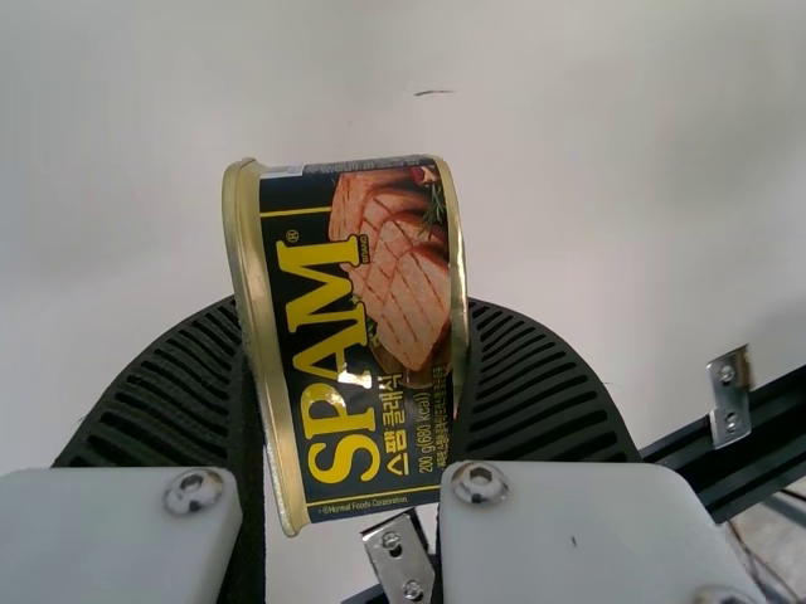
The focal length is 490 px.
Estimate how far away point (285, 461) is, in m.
0.109
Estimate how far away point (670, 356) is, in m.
0.354
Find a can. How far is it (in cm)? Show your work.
Position in the image: (345, 252)
Endpoints: (332, 163), (385, 509)
Size in pixels = √((385 − 332)² + (509 − 163)²) = 350 px
True size ≈ 8.0 cm
Distance = focal length × true size / size in pixels = 490 × 8.0 / 350 = 11.2 cm
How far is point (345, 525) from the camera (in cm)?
30.7
